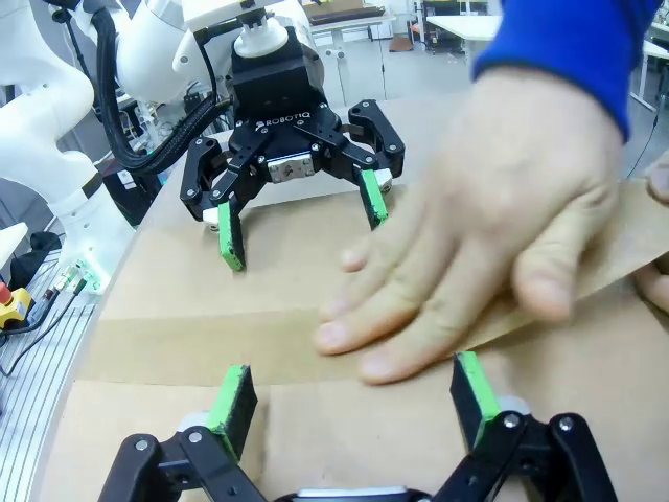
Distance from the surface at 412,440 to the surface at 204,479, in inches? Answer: 3.4
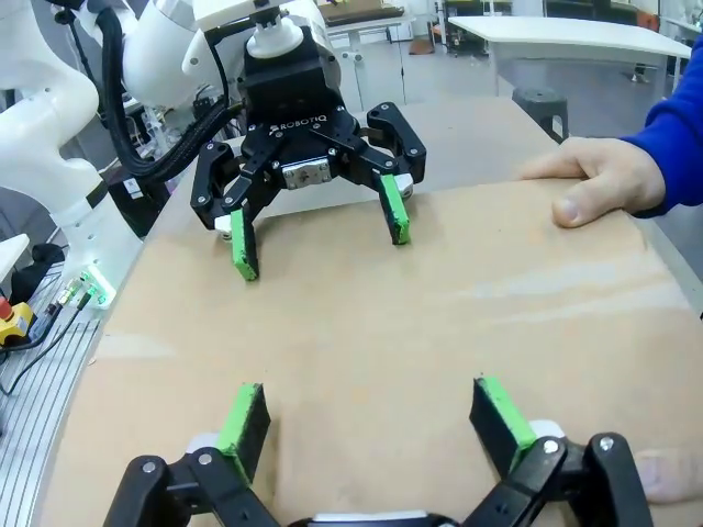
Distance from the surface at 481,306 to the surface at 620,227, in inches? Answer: 5.0
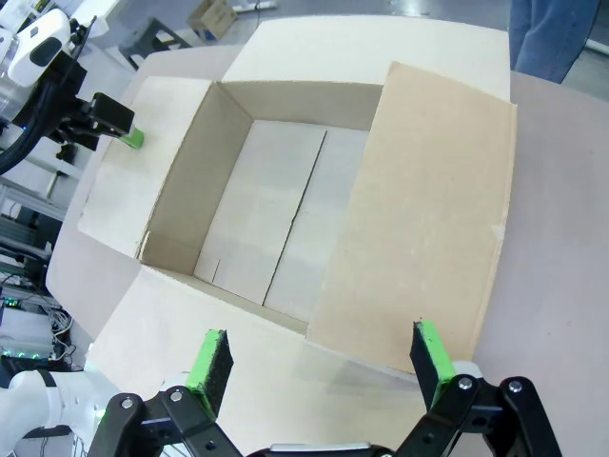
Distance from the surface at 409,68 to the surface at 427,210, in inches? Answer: 5.1
